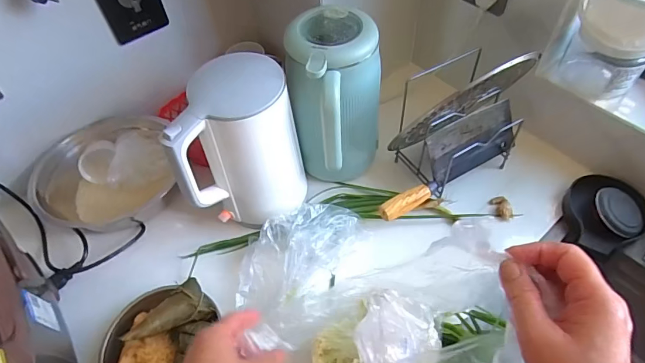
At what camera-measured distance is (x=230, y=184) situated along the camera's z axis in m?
0.603

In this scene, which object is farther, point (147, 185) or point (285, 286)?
point (147, 185)

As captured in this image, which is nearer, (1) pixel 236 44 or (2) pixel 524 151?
(2) pixel 524 151

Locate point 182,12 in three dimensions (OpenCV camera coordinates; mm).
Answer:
(-259, -312, 749)

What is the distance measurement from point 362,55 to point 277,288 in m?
0.351

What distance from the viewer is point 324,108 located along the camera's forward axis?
0.538 metres

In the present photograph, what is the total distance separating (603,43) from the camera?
60.6cm

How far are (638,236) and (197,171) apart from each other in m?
0.687

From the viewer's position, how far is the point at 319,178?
723 mm

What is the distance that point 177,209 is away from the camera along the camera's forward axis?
0.729 meters

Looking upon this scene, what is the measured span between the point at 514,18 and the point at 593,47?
0.417 ft

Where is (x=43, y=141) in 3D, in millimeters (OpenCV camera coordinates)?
(-473, -68, 690)

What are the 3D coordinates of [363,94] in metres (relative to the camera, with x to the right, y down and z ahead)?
(0.062, -0.131, 0.615)

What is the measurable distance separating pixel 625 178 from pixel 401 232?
39.3 centimetres

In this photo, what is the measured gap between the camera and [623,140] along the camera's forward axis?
0.669 metres

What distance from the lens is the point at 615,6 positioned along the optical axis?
57.0cm

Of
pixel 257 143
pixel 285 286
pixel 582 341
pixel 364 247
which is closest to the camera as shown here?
pixel 582 341

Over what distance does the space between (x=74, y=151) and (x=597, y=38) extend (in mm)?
877

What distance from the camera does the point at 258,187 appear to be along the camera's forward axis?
609 mm

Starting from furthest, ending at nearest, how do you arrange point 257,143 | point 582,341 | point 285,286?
point 285,286 → point 257,143 → point 582,341

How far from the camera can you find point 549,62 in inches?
27.98

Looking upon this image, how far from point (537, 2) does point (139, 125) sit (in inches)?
27.37

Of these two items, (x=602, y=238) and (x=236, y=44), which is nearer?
(x=602, y=238)
